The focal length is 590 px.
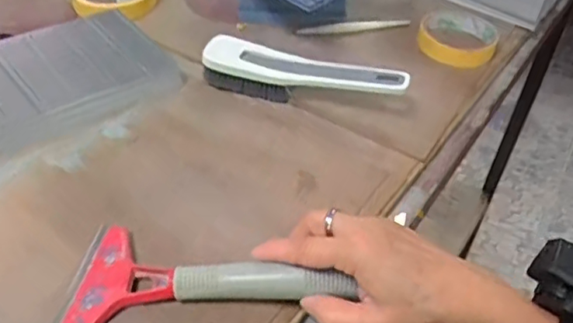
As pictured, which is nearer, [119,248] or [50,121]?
[119,248]

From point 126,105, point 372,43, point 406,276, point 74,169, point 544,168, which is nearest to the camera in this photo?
point 406,276

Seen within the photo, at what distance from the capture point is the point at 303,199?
0.481 metres

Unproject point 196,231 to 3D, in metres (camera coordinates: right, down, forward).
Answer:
(-0.070, 0.054, 0.453)

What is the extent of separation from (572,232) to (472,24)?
3.281 feet

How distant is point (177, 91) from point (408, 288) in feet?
1.058

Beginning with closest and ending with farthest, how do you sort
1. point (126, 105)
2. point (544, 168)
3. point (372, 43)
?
1. point (126, 105)
2. point (372, 43)
3. point (544, 168)

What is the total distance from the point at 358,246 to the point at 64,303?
19.9 cm

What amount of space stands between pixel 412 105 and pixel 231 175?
19.4 cm

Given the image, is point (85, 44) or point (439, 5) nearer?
point (85, 44)

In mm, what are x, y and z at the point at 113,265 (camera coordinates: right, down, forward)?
(-120, 72, 407)

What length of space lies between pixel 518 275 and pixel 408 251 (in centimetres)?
112.2

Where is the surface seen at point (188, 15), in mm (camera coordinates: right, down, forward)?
(-115, -171, 686)

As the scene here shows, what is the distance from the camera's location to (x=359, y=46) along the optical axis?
2.224 ft

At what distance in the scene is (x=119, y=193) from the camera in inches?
18.91

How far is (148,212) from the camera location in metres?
0.470

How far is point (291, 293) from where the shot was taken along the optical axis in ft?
1.272

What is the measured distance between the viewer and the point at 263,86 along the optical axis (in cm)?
56.9

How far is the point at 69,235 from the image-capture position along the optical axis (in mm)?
445

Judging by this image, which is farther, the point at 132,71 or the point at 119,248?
the point at 132,71

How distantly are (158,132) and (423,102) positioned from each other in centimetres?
26.0

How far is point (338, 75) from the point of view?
56.1cm

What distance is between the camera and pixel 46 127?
51.1 cm
